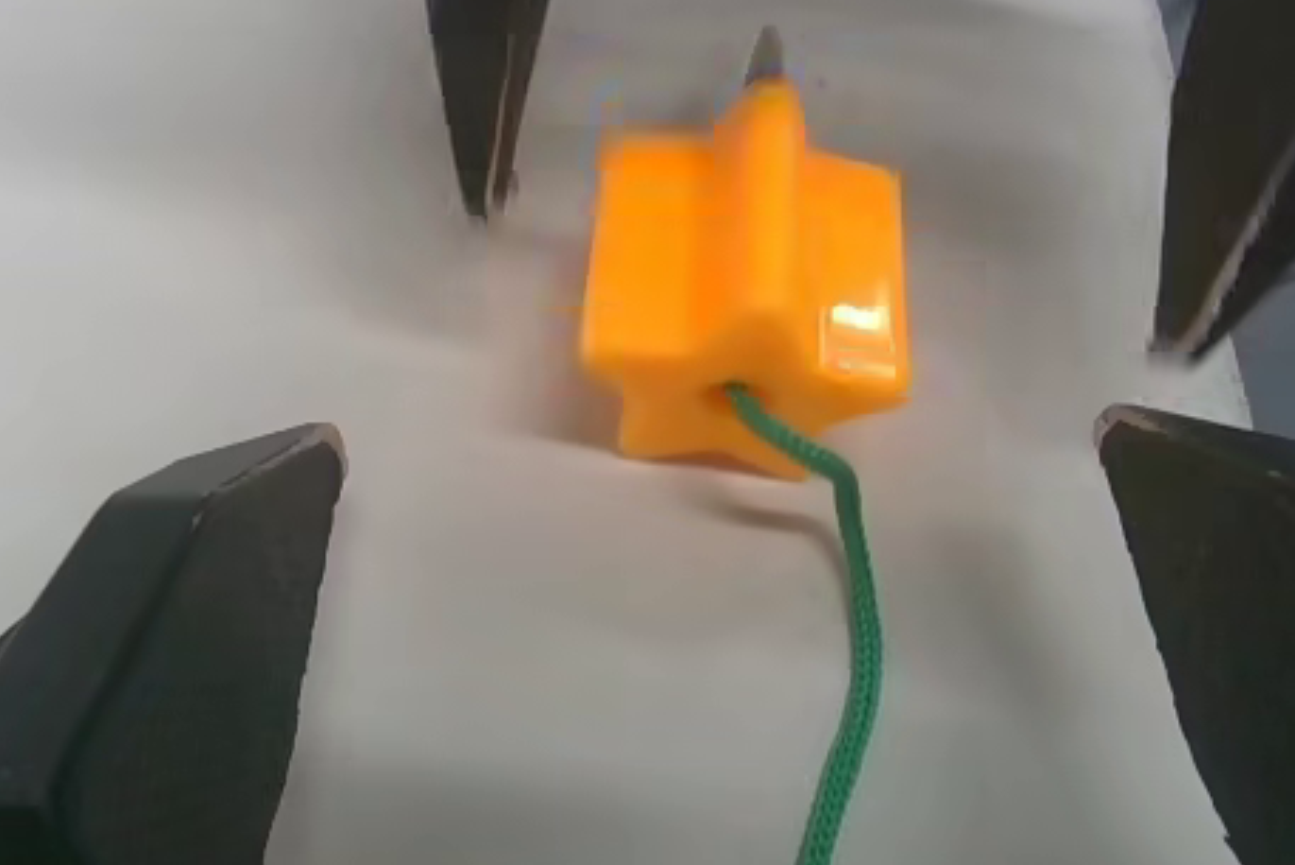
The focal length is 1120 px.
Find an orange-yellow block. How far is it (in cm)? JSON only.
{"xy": [746, 250], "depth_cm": 10.4}
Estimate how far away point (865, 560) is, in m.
0.118
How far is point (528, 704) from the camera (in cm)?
10.6
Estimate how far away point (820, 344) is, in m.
0.104
